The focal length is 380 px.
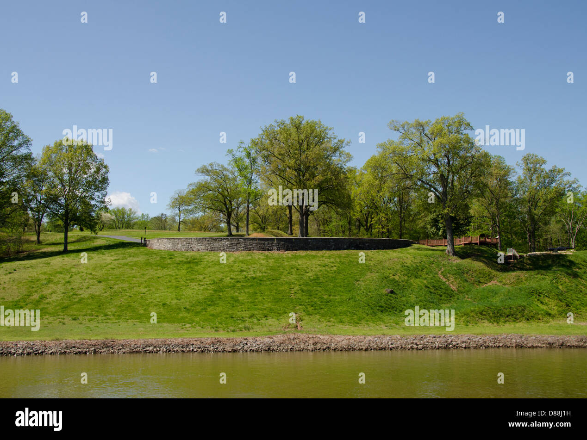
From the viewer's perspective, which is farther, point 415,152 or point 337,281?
point 415,152

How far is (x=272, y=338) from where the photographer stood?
2758cm

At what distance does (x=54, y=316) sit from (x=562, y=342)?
1615 inches

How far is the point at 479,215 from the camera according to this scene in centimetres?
7104

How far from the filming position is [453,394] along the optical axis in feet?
51.1

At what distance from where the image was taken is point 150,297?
37.0m

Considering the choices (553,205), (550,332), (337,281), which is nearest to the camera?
(550,332)

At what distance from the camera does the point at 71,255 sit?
166 ft

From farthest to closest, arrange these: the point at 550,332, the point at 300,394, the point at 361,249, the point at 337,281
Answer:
1. the point at 361,249
2. the point at 337,281
3. the point at 550,332
4. the point at 300,394

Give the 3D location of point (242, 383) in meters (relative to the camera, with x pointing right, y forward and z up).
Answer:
(-2.32, 17.28, -7.52)

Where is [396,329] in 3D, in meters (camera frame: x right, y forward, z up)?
(8.75, 31.99, -9.28)

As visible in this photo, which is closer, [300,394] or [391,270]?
[300,394]

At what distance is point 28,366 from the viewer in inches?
824

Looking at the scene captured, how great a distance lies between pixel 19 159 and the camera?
5489 centimetres

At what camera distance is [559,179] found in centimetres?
6487

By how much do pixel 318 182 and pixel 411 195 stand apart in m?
26.4

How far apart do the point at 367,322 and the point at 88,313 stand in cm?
2476

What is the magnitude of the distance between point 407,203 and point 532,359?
5797cm

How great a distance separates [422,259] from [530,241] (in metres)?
34.0

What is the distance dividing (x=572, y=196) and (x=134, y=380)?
88.7 meters

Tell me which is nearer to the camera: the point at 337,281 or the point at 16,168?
the point at 337,281

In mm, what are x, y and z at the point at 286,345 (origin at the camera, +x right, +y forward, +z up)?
(-505, 26593, -8889)

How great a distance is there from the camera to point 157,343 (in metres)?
26.1
